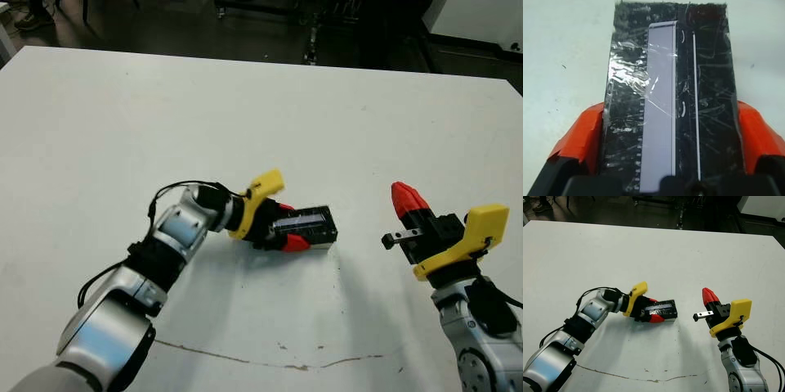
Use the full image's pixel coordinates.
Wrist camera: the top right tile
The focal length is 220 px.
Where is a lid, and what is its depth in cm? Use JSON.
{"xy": [668, 91], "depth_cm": 10.7}
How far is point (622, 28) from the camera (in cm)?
12.0
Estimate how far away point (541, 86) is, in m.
0.126
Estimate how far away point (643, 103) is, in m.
0.105
